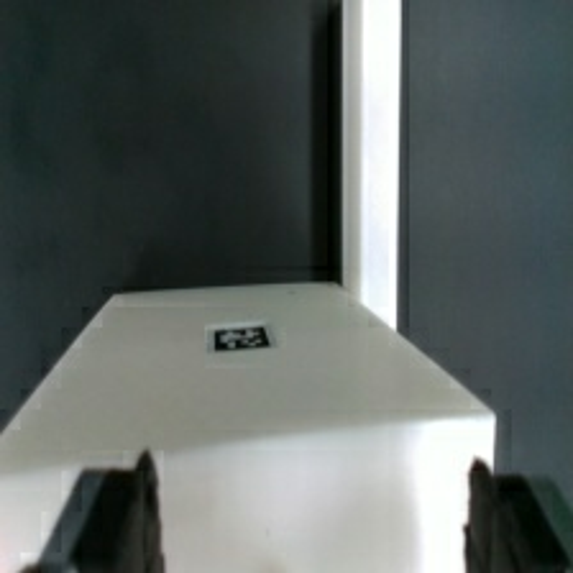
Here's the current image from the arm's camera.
Are the camera and point (418, 287) separated by more than 60 cm?
(1) No
(2) Yes
(1)

Depth comparison between point (505, 70) and point (3, 287): which is farther?
(1) point (3, 287)
(2) point (505, 70)
(2)

What's the depth to point (131, 211)?
(1) 20.9 cm
(2) 3.1 cm
(3) 11.0 cm
(4) 5.8 cm
(1)

Could you figure out which of point (19, 254) and point (446, 489) is farther away?
(1) point (446, 489)
(2) point (19, 254)
(2)

